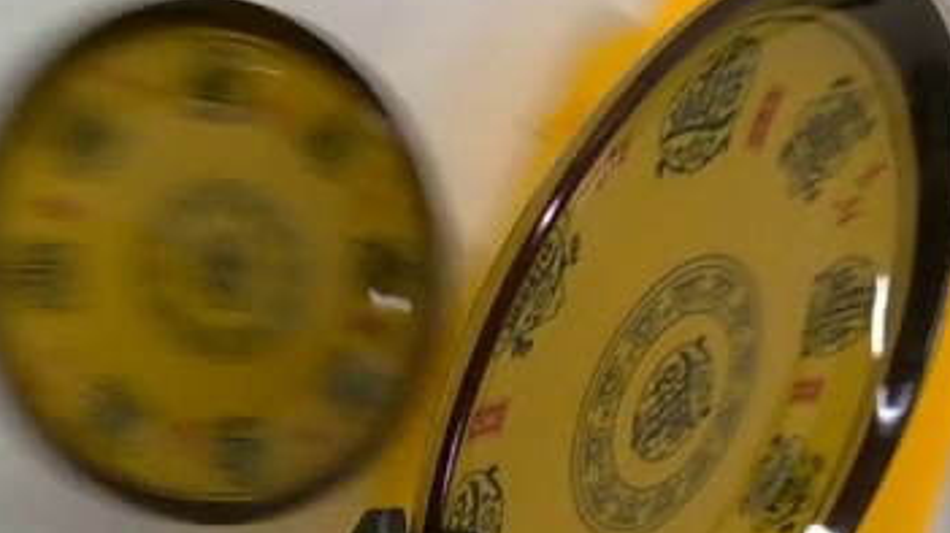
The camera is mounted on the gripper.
Could you estimate how far the patterned plate located at (207, 269) is from the camera? Use inches. Tell me briefly. Answer: In camera coordinates, the patterned plate located at (207, 269) has a depth of 12.4 inches.
Judging by the image, how wide do you think the patterned plate located at (207, 269) is? Use inches. Tell me briefly. Answer: For the patterned plate located at (207, 269), the width is 5.6 inches.
